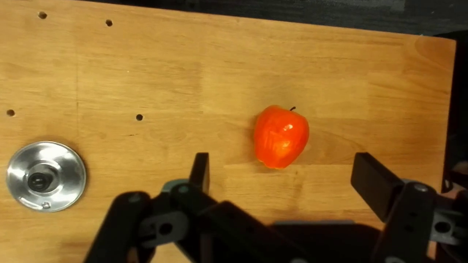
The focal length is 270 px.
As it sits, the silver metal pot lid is 3 centimetres tall.
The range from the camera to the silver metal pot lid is 33 centimetres.
